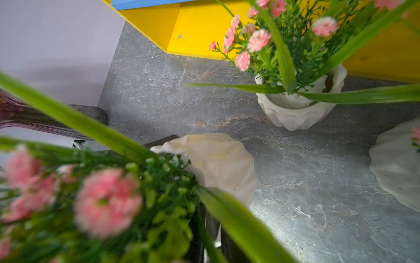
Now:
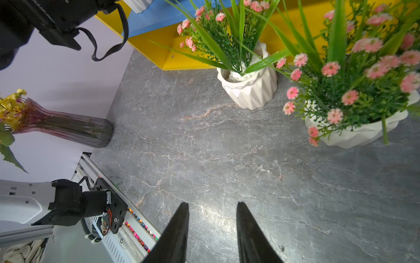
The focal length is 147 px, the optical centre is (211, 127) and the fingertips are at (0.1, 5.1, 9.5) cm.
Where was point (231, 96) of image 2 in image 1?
[269, 115]
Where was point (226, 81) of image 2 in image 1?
[271, 103]
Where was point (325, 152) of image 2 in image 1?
[395, 210]
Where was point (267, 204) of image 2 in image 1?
[304, 256]
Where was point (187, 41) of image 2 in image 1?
[239, 57]
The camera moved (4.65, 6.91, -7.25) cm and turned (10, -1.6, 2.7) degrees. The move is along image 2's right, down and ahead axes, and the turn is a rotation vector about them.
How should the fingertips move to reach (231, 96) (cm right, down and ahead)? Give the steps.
Match in image 1: (269, 115)
Lens distortion: small
With the camera's turn undone = (269, 115) rotated by (-10, 1.6, -2.7) degrees = (274, 138)
Shift in x = 274 - 231 = 43 px
Pixels from centre = 274 - 211 = 63 px
Depth = (focal length * move right - pixels from centre * move ahead) / shift = (147 * 4.65 - 63 * (-7.25)) / 43 = (683.55 - (-456.75)) / 43 = 1140.3 / 43 = 26.5 cm
Right of the camera ~ 3.7 cm
Down from the camera ~ -5.3 cm
Offset = (right, down, depth) - fingertips = (3.7, -5.3, 26.5) - (0.1, 5.1, 9.5) = (3.6, -10.4, 17.0) cm
Would closing now pinch that exact spot? no
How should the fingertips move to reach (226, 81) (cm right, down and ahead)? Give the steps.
Match in image 1: (271, 103)
Lens distortion: small
With the camera's turn undone = (271, 103) rotated by (-10, 1.6, -2.7) degrees = (274, 126)
Shift in x = 274 - 226 = 48 px
Pixels from centre = 274 - 211 = 63 px
Depth = (focal length * move right - pixels from centre * move ahead) / shift = (147 * 4.65 - 63 * (-7.25)) / 48 = (683.55 - (-456.75)) / 48 = 1140.3 / 48 = 23.8 cm
Right of the camera ~ 2.6 cm
Down from the camera ~ -6.9 cm
Offset = (right, down, depth) - fingertips = (2.6, -6.9, 23.8) - (0.1, 5.1, 9.5) = (2.5, -12.0, 14.3) cm
Would closing now pinch that exact spot? no
